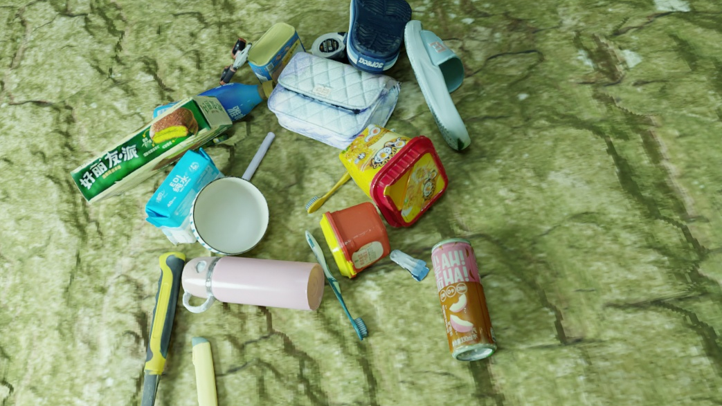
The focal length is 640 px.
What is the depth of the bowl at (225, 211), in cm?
95.7
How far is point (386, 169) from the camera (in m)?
0.86
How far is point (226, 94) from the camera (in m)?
1.06
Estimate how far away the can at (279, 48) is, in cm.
110.8
